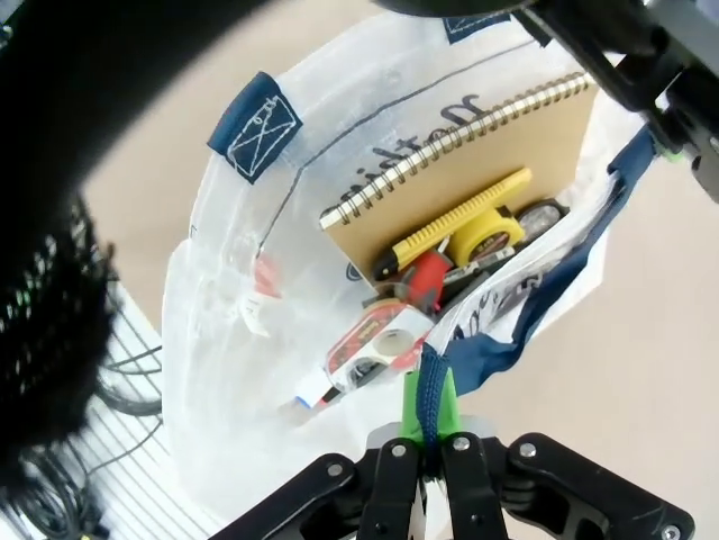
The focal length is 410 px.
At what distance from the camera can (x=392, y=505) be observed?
82 millimetres

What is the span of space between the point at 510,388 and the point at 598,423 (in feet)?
0.401

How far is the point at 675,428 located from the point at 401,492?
49.6 cm

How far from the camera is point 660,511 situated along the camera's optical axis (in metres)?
0.061

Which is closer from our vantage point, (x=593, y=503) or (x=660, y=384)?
(x=593, y=503)

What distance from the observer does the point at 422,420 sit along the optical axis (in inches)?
4.41

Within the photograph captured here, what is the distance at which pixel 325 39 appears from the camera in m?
0.352

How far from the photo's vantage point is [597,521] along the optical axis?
0.069 meters

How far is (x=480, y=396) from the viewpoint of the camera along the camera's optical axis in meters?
0.366

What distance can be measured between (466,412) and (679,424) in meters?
0.299

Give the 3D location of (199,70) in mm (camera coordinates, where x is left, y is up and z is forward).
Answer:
(152, 209, 349)

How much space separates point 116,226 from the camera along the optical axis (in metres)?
0.350

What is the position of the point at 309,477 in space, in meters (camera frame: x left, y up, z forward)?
(0.011, -0.048, 0.092)

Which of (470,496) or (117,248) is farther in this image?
(117,248)

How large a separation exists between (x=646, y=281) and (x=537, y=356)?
0.154 meters

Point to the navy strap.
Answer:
[527, 326]

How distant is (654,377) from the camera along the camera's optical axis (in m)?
0.366
